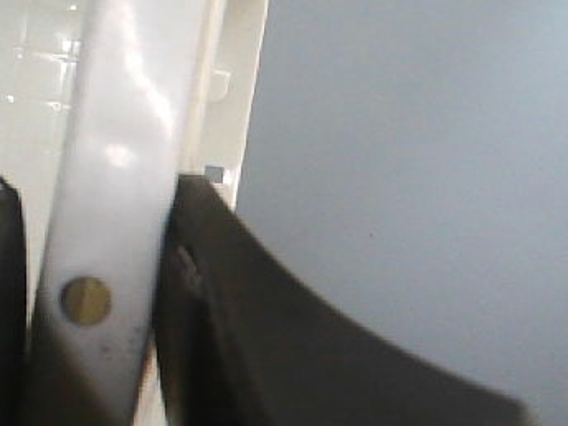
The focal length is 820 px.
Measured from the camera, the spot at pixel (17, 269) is 10 cm away.
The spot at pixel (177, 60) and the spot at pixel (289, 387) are 6 cm apart.
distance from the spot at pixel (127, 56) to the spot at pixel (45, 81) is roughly 22 cm
